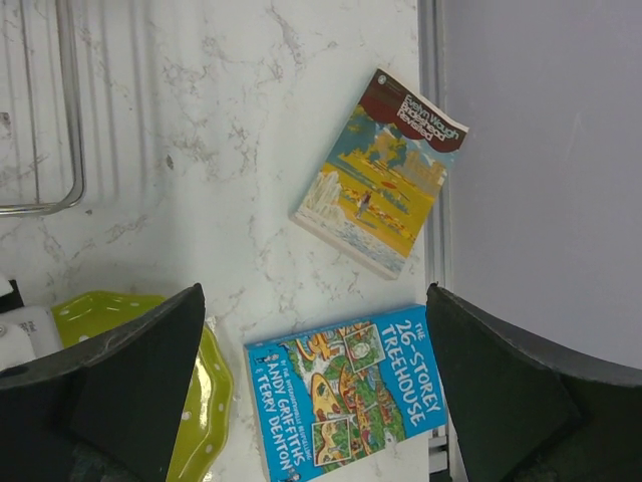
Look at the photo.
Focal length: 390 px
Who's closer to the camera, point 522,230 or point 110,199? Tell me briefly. Should be point 110,199.
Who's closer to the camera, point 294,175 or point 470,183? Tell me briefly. Should be point 294,175.
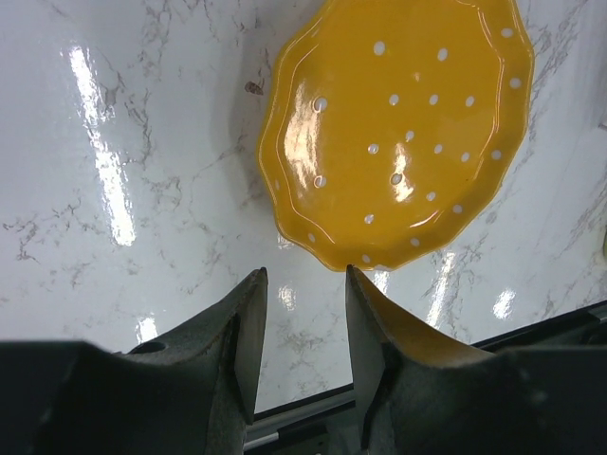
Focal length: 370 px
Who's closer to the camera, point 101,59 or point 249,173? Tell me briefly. Should be point 101,59.
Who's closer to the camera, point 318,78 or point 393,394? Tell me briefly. Should be point 393,394.
